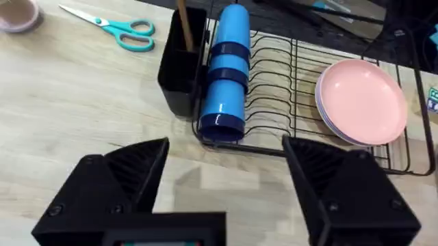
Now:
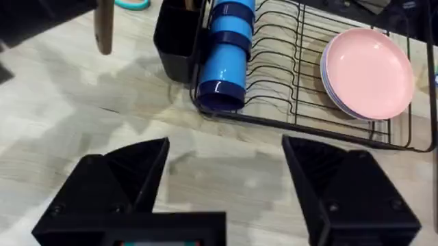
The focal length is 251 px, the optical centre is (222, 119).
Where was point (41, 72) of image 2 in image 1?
[53, 111]
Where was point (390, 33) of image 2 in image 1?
[380, 62]
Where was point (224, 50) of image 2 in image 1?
[223, 85]
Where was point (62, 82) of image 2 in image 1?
[72, 120]
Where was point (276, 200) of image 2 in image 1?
[280, 229]
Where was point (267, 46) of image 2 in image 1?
[264, 79]
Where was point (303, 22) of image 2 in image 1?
[296, 56]
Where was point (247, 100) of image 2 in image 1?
[247, 131]
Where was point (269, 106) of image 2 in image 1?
[268, 135]
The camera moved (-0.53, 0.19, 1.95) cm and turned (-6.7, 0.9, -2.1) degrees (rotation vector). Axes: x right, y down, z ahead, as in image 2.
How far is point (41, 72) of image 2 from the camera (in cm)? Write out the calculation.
In image 1: (53, 111)
Lens distortion: small
Without the rotation = (53, 111) rotated by (6.7, -0.9, 2.1) degrees = (46, 75)
Parallax in x = 46 - 41 = 5 px, too small to triangulate
Depth ≈ 40.7 cm
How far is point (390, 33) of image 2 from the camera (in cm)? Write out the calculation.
In image 1: (380, 62)
Lens distortion: small
Without the rotation = (380, 62) rotated by (6.7, -0.9, 2.1) degrees = (382, 37)
Parallax in x = 382 - 390 = -8 px, too small to triangulate
Depth ≈ 53.4 cm
